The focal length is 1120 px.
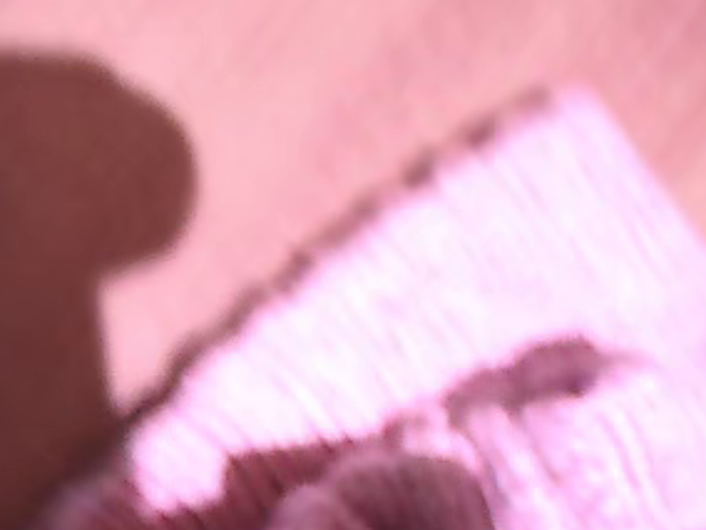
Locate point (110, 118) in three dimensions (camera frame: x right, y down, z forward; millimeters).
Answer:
(-33, -20, 155)

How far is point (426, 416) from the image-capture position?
14.4cm

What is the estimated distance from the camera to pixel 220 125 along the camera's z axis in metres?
0.158

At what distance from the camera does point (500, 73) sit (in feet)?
0.551

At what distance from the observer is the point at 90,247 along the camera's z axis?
0.150 m

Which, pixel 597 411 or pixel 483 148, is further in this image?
pixel 483 148

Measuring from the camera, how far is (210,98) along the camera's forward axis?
0.520ft

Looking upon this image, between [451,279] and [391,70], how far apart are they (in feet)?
0.112

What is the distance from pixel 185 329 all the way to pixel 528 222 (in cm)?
4.8

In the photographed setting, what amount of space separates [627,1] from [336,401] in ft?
0.258

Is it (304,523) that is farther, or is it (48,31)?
(48,31)

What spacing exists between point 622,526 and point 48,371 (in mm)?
76

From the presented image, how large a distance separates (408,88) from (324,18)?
0.016 m

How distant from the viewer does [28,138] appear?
0.152 meters

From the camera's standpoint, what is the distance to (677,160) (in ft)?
0.558

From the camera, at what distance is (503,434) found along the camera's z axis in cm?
13.9

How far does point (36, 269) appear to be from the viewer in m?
0.148

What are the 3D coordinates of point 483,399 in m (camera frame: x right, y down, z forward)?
(0.017, 0.017, 0.145)

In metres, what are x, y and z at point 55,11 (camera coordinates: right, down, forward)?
(-0.041, -0.035, 0.157)

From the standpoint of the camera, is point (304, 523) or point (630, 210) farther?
point (630, 210)

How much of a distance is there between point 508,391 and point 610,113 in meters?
0.049
